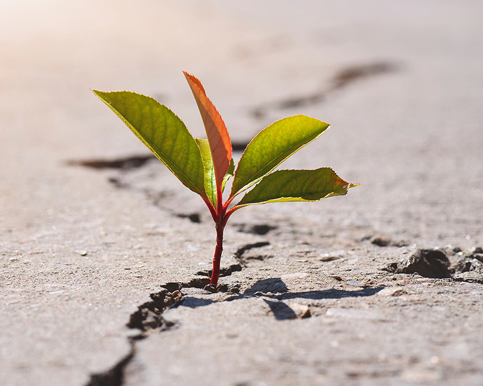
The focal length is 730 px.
Could you tell me how far apart the small stone located at (423, 264) and the green leaf located at (296, 187) really are?
=> In the real scene, the small stone located at (423, 264) and the green leaf located at (296, 187) are separated by 5.7 centimetres, point to point.
Which one is closer to the lens, the young plant located at (218, 157) or the small stone located at (423, 264), in this image?
=> In this photo, of the young plant located at (218, 157) and the small stone located at (423, 264), the one closer to the camera is the young plant.
Estimate the physical length of the small stone located at (423, 264) from the picture.
=> At full length, the small stone located at (423, 264) measures close to 2.0 centimetres.
Work out how long the young plant located at (218, 157) is.
=> The estimated length of the young plant located at (218, 157) is 6.8 centimetres.
